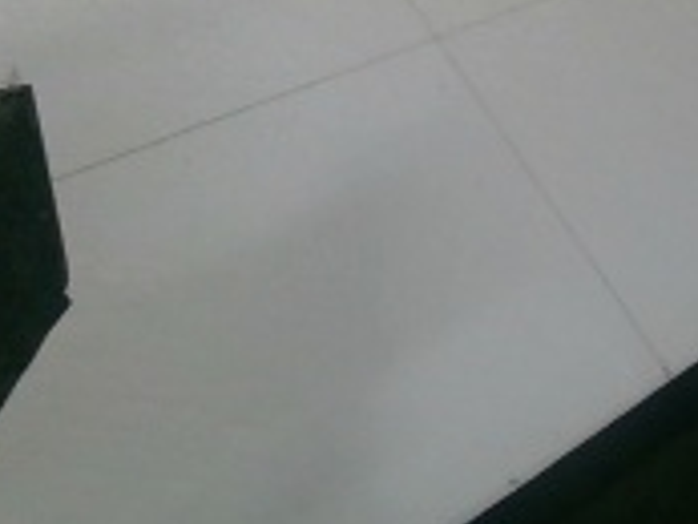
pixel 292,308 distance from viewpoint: 20 centimeters
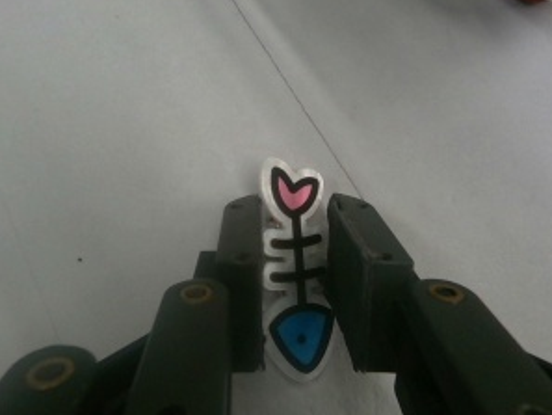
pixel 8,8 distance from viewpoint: 13 centimeters
